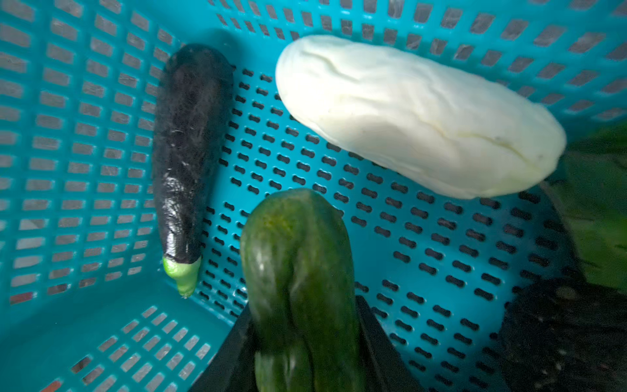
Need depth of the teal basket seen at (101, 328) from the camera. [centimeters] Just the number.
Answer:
14.7
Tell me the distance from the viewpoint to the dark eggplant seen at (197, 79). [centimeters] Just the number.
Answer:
12.6
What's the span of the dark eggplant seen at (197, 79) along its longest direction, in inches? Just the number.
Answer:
5.3
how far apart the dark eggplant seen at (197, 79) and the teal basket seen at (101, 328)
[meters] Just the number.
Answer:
0.167
